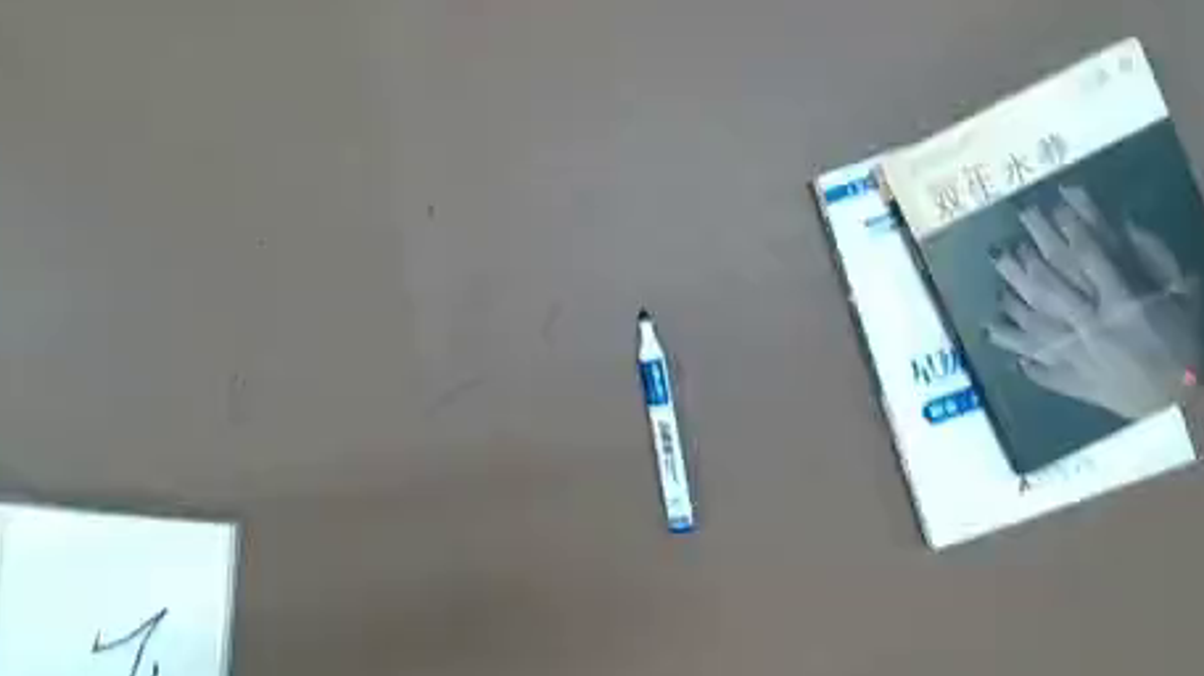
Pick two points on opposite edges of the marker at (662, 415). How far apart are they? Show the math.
True size ≈ 13.7 cm
Opposite edges: (643, 312), (684, 533)
Size in pixels = √((684 - 643)² + (533 - 312)²) = 225 px
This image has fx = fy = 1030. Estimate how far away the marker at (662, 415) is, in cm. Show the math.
Depth = focal length · true size / size in pixels = 1030 · 13.7 / 225 = 62.7 cm
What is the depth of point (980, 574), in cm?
64.0
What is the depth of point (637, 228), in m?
0.620
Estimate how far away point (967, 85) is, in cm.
61.7
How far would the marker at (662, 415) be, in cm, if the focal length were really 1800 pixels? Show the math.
Depth = focal length · true size / size in pixels = 1800 · 13.7 / 225 = 109.6 cm
